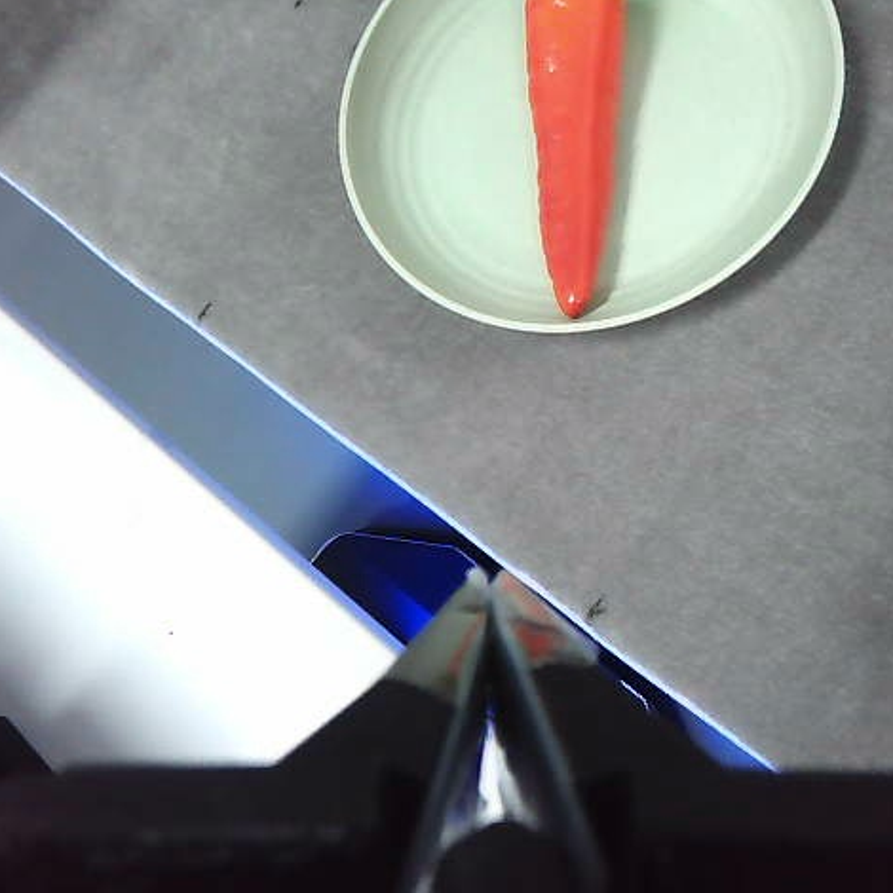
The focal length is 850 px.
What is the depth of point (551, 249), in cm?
33.4
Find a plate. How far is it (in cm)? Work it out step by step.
Position in the image: (732, 95)
Edge pixels: (341, 156), (825, 156)
Span in the image = 825 - 341 = 484 px
True span ≈ 19.2 cm
Depth = focal length × true span / span in the image = 850 × 19.2 / 484 = 33.7 cm
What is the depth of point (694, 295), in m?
0.314
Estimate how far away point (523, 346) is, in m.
0.347
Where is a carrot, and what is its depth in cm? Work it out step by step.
Position in the image: (576, 18)
Edge pixels: (536, 150), (614, 150)
Span in the image = 614 - 536 = 78 px
True span ≈ 3.1 cm
Depth = focal length × true span / span in the image = 850 × 3.1 / 78 = 33.8 cm
